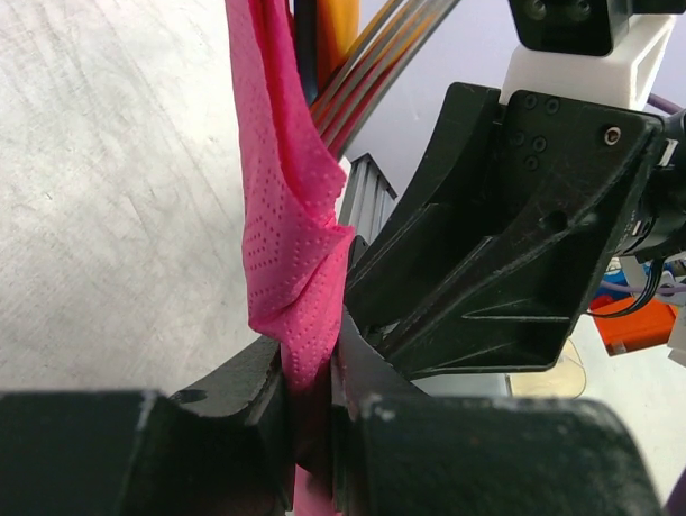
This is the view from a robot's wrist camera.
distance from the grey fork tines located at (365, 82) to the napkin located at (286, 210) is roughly 3.2 cm
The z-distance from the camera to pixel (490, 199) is 19.7 cm.
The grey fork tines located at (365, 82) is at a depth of 8.8 cm.
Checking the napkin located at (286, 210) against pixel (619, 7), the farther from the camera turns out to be pixel (619, 7).
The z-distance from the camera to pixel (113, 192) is 27.9 cm.
